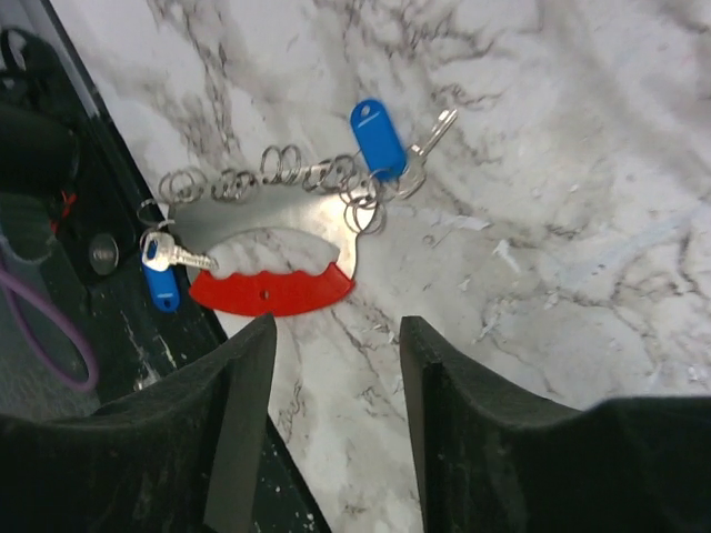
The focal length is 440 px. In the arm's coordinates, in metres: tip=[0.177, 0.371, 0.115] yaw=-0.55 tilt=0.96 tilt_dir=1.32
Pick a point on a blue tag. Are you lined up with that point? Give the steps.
Blue tag: pixel (383, 150)
Going straight down, the gripper lands at: (411, 304)
Gap right in the picture ≈ -0.012 m
Gap up in the picture ≈ 0.084 m
Picture right, in the arm's axes = (cos(yaw), sin(yaw)) = (cos(-0.55), sin(-0.55)) = (0.853, -0.523)
Picture up, in the arm's axes = (-sin(yaw), cos(yaw)) = (0.523, 0.853)
Move = gap right × picture right + gap up × picture up = -0.012 × (0.853, -0.523) + 0.084 × (0.523, 0.853) = (0.034, 0.078) m
Target = tip + move = (0.177, 0.371) + (0.034, 0.078) = (0.211, 0.449) m
Distance to move = √(0.034² + 0.078²) = 0.085 m
Lined up (within 0.02 m)? 0.085 ≥ 0.02, so no
